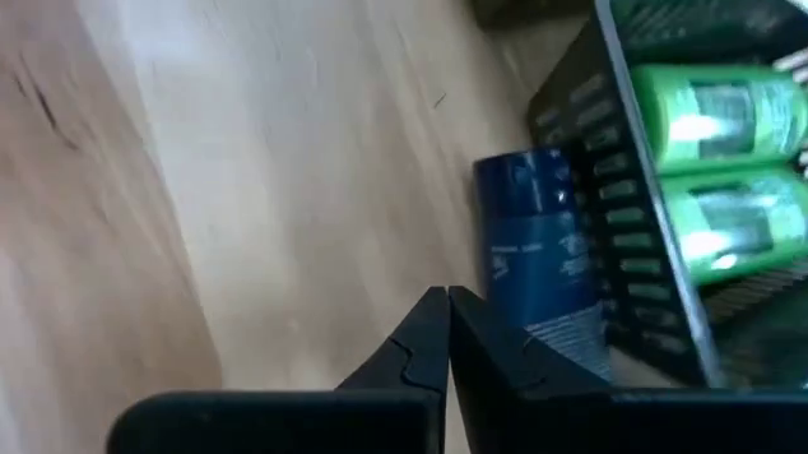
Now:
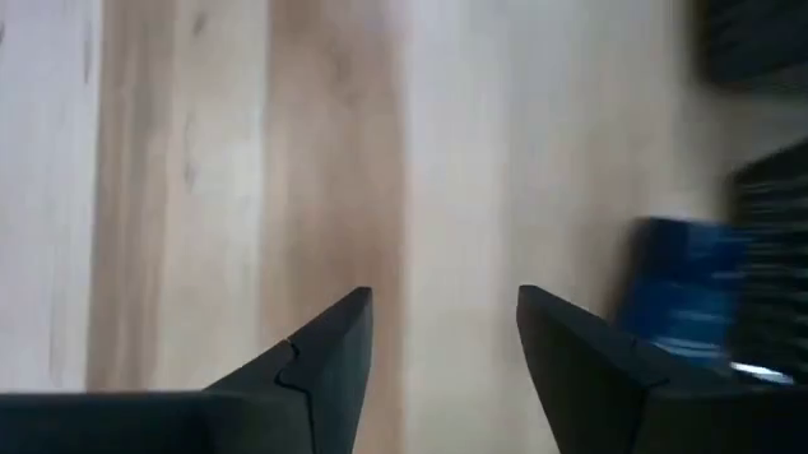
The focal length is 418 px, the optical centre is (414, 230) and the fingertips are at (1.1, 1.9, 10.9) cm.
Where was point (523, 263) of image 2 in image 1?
[365, 265]
